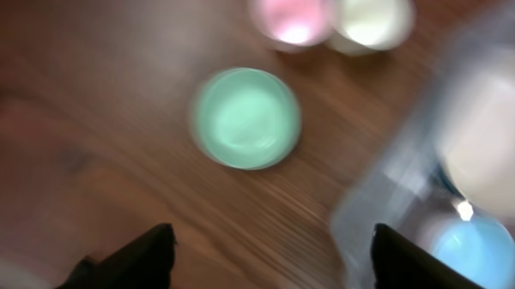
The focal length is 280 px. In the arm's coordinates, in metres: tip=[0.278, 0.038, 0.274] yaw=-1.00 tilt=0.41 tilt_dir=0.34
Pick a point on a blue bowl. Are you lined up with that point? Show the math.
Blue bowl: pixel (474, 248)
Spot straight below the gripper: (253, 152)
Error right in the picture: about 0.320 m
Error up in the picture: about -0.140 m
Picture right, in the arm's axes = (cos(yaw), sin(yaw)) = (cos(-1.00), sin(-1.00)) = (0.540, -0.841)
Picture up, in the arm's axes = (-sin(yaw), cos(yaw)) = (0.841, 0.540)
Move = error right * picture right + error up * picture up = 0.320 * (0.540, -0.841) + (-0.140) * (0.841, 0.540) = (0.055, -0.345) m
Target = tip + move = (0.278, 0.038) + (0.055, -0.345) = (0.333, -0.307) m
Distance to move = sqrt(0.055^2 + (-0.345)^2) = 0.349 m
Lined up (within 0.02 m)? 0.349 >= 0.02, so no
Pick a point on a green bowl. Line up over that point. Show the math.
Green bowl: pixel (246, 117)
Spot straight below the gripper: (253, 152)
Error right in the picture: about -0.009 m
Error up in the picture: about 0.047 m
Picture right, in the arm's axes = (cos(yaw), sin(yaw)) = (cos(-1.00), sin(-1.00)) = (0.540, -0.841)
Picture up, in the arm's axes = (-sin(yaw), cos(yaw)) = (0.841, 0.540)
Move = error right * picture right + error up * picture up = -0.009 * (0.540, -0.841) + 0.047 * (0.841, 0.540) = (0.035, 0.033) m
Target = tip + move = (0.278, 0.038) + (0.035, 0.033) = (0.313, 0.071) m
Distance to move = sqrt(0.035^2 + 0.033^2) = 0.048 m
Lined up already (within 0.02 m)? 0.048 >= 0.02, so no
